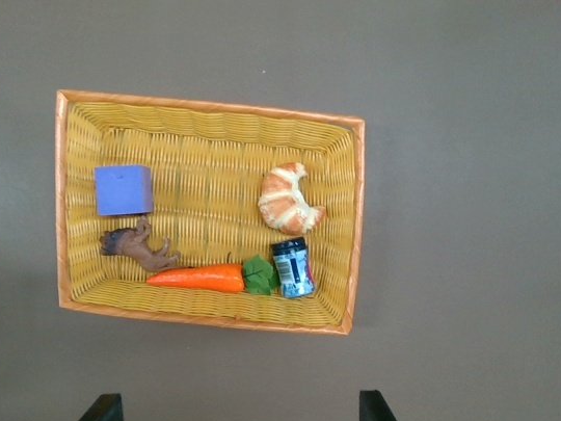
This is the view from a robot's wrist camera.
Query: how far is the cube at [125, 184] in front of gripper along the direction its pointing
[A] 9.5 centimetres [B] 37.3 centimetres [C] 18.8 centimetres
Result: B
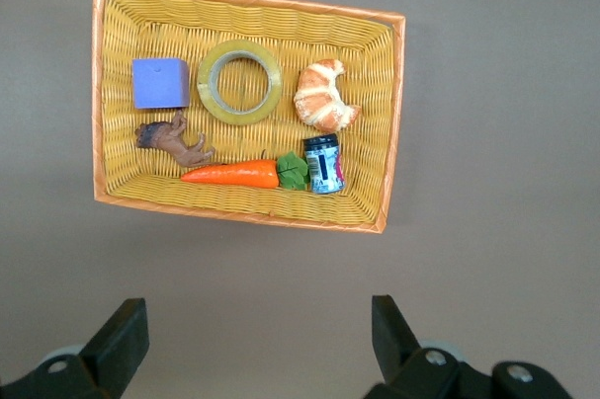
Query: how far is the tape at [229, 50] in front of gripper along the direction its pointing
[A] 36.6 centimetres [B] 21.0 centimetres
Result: A
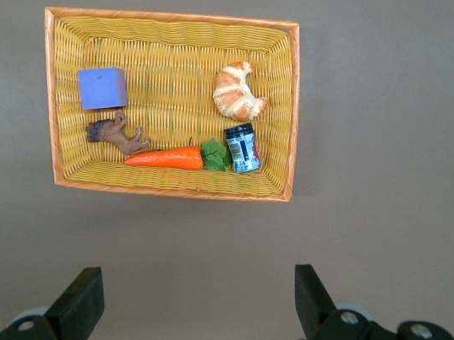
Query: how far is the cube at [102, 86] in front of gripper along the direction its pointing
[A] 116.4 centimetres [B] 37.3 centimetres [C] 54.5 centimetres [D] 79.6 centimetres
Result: B
